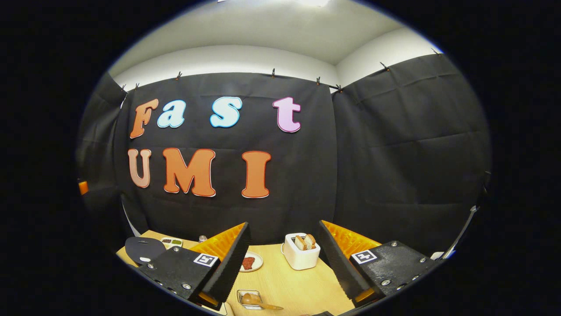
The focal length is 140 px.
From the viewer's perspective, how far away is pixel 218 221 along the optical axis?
2.418 feet

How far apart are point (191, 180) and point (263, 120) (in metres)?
0.61

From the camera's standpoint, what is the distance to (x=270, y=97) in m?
0.89

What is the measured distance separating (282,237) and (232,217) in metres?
0.38

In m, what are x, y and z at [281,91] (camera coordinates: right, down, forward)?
(0.004, -0.593, 0.930)

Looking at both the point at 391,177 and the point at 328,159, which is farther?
the point at 328,159

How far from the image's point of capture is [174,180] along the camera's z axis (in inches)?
26.40

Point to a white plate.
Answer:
(251,262)

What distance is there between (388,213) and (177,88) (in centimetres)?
163.4

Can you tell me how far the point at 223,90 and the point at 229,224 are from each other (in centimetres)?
99.7

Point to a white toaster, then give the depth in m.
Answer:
(300, 256), 0.466 m

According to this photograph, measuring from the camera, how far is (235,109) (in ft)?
2.63

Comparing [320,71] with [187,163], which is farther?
[320,71]

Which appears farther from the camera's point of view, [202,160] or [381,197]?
[202,160]

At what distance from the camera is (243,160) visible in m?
0.81

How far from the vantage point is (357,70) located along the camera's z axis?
4.231ft

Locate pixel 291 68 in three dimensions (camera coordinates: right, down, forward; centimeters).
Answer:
(13.6, -136.2, 142.8)

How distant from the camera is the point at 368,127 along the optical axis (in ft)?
2.50

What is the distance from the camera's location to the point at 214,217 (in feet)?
2.40
